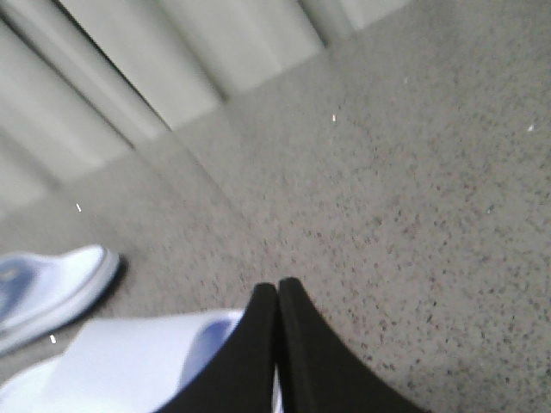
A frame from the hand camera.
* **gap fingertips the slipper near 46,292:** 0.328 m
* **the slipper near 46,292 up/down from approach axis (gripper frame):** 0.136 m down
